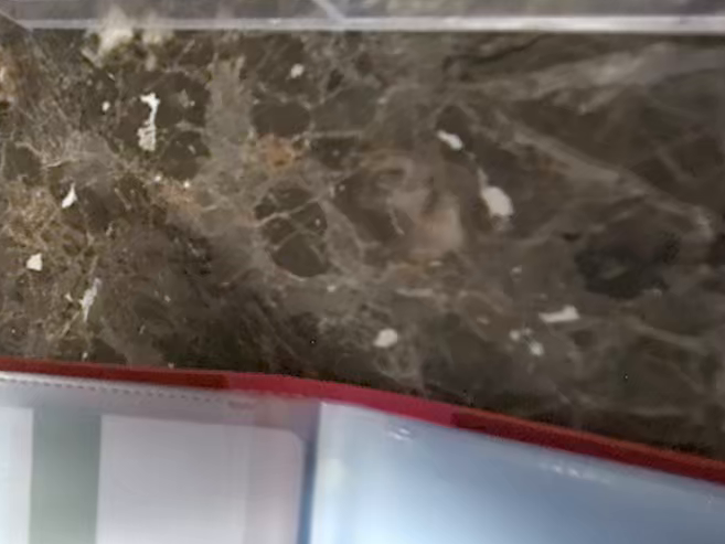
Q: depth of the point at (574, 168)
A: I'd say 12.8 cm.
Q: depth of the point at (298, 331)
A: I'd say 14.8 cm.
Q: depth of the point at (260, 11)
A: I'd say 14.9 cm.
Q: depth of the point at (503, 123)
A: I'd say 13.2 cm.
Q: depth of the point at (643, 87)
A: I'd say 12.4 cm.
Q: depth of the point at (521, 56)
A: I'd say 13.1 cm.
